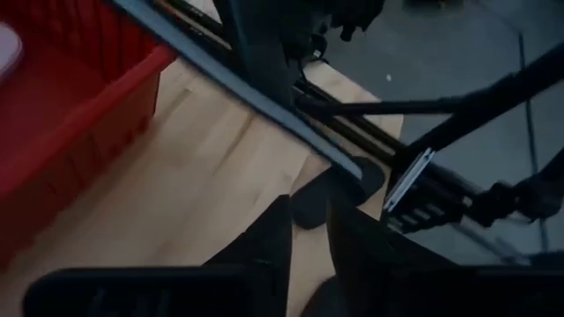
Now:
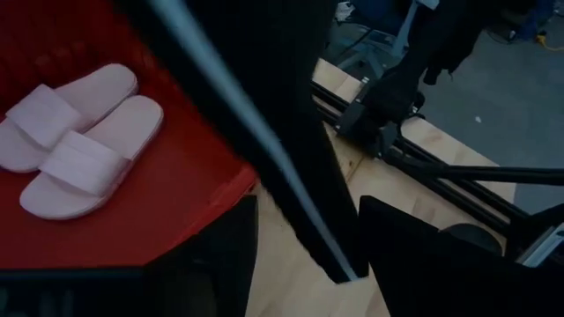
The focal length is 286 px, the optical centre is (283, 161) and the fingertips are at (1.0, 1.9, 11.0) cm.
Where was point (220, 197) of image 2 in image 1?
[75, 116]
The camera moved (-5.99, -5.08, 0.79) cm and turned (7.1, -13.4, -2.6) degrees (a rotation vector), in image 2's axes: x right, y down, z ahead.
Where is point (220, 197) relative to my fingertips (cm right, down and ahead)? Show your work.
In image 1: (75, 116)
Lens distortion: small
Corrected for the turn = (75, 116) rotated by (-7.1, 13.4, 2.6) degrees = (167, 149)
Parallax in x = 167 - 220 = -53 px
Pixels from centre = 167 - 283 = -116 px
Depth = (focal length * move right - pixels from centre * move ahead) / parallax = (286 * (-5.99) - (-116) * 0.79) / (-53) = (-1713.14 - (-91.64)) / (-53) = -1621.5 / (-53) = 30.6 cm
Right of the camera = (x - centre x) * depth / focal length = (220 - 283) * 30.6 / 286 = -6.7 cm
Down from the camera = (y - centre y) * depth / focal length = (197 - 161) * 30.6 / 286 = 3.9 cm
Offset = (right, down, depth) - fingertips = (-6.7, 3.9, 30.6) - (1.0, 1.9, 11.0) = (-7.7, 2.0, 19.6) cm
Between the fingers? no
